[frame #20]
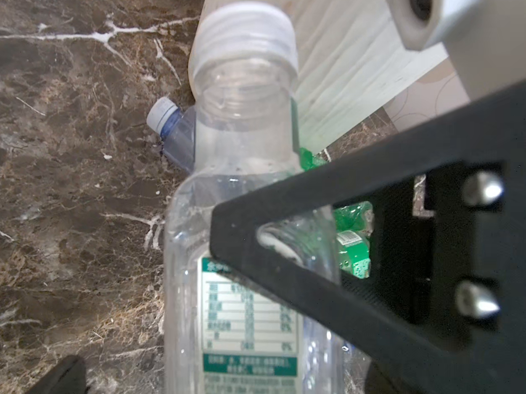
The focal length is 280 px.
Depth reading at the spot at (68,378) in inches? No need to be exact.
3 inches.
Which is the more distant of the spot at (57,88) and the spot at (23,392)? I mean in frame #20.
The spot at (57,88).
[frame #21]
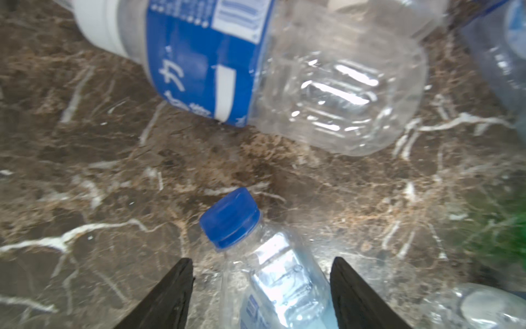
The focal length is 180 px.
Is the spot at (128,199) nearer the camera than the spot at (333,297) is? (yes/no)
No.
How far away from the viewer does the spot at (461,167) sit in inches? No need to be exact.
6 inches.
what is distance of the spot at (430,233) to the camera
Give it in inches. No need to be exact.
6 inches.
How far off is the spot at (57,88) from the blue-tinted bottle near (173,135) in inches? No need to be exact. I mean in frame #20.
5 inches.
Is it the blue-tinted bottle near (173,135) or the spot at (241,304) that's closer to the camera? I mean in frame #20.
The spot at (241,304).
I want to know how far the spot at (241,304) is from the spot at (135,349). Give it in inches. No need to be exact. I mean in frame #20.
7 inches.
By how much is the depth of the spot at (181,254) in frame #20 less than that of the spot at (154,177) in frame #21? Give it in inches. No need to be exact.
2 inches.
